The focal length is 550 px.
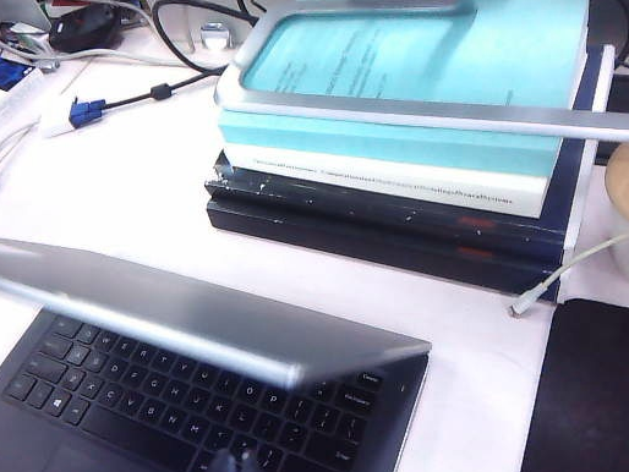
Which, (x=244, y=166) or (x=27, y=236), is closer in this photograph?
(x=244, y=166)

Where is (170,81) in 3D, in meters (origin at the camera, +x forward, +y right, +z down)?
(0.673, -0.174, -0.188)

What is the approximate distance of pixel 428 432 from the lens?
0.36 meters

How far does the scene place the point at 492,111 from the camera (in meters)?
0.38

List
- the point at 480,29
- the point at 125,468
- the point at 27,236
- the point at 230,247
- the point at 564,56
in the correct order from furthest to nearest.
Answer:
the point at 27,236, the point at 230,247, the point at 480,29, the point at 564,56, the point at 125,468

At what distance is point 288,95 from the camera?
436 mm

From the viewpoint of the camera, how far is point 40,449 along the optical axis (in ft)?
1.28

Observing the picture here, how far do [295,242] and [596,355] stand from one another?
0.23 meters

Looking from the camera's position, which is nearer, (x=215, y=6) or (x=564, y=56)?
(x=564, y=56)

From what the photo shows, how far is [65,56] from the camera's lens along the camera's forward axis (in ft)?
2.47

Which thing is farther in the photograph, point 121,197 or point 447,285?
point 121,197

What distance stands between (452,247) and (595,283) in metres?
0.10

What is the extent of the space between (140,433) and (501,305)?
270 mm

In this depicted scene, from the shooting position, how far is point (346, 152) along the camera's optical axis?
41.9 centimetres

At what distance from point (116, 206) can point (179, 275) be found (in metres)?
0.14

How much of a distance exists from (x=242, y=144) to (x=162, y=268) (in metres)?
0.13

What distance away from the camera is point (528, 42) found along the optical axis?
41.7 cm

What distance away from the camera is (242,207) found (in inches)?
18.73

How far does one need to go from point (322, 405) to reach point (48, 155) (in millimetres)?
459

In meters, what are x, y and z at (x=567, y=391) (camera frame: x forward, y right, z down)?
(0.354, 0.157, 0.097)

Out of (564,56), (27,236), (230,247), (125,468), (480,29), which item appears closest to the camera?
(125,468)

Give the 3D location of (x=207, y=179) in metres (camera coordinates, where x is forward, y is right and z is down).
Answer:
(0.483, -0.093, -0.050)

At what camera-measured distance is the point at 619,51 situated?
51.5cm
